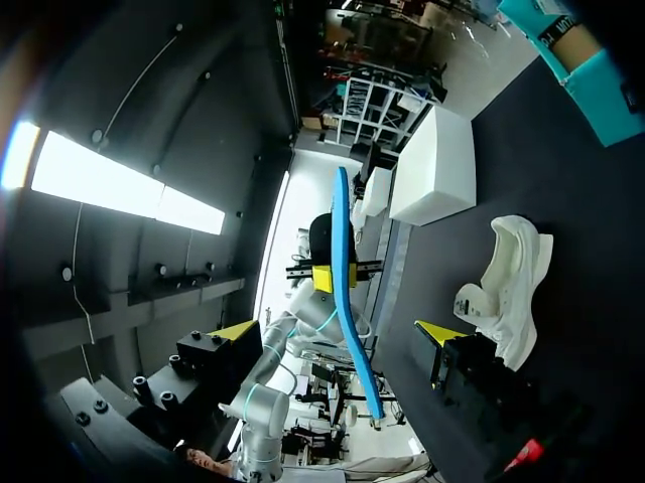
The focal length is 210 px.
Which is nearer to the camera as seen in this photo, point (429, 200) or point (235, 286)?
point (429, 200)

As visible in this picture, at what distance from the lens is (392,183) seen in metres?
1.487

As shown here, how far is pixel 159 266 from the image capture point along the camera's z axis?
2149 millimetres

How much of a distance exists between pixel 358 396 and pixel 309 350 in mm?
713

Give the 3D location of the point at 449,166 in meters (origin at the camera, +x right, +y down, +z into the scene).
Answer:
(0.292, -0.212, 0.467)

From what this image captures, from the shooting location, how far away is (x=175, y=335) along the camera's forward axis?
8.572 ft

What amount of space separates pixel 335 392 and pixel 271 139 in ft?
18.075

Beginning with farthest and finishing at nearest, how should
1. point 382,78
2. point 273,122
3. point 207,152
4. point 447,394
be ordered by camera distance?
1. point 273,122
2. point 207,152
3. point 382,78
4. point 447,394

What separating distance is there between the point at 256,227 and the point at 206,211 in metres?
2.969

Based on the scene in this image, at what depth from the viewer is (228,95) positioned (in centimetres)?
252.4

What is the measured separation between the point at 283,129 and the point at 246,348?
17.620ft

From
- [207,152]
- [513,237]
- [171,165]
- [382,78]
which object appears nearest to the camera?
[513,237]

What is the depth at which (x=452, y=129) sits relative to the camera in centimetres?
47.9

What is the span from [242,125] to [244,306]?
4190mm

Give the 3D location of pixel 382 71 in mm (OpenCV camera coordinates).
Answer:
(689, -2721, 2379)

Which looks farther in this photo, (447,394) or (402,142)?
(402,142)

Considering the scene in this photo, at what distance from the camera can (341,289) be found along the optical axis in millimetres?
160

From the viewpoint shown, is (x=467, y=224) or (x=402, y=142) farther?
(x=402, y=142)

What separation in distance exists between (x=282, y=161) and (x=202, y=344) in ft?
18.111

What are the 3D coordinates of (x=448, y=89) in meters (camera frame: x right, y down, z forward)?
(1.574, -2.253, 2.055)

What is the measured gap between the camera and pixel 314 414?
438.8 centimetres

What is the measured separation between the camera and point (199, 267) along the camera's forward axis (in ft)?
10.824

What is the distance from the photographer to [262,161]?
4.883 meters
